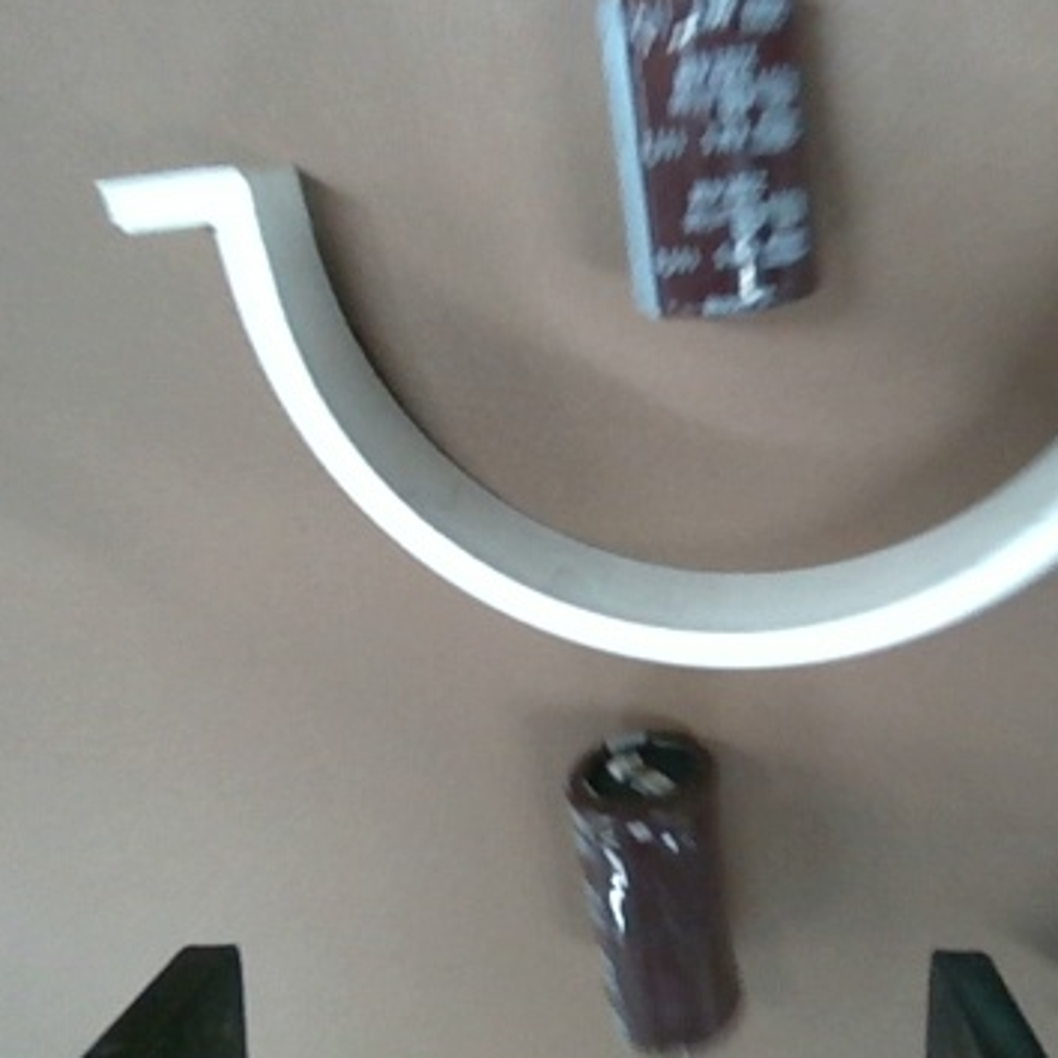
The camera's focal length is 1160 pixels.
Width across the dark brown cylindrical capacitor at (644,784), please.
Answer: 26 millimeters
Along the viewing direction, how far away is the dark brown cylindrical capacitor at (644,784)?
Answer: 227 millimeters
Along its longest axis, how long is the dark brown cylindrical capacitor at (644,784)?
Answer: 66 millimeters
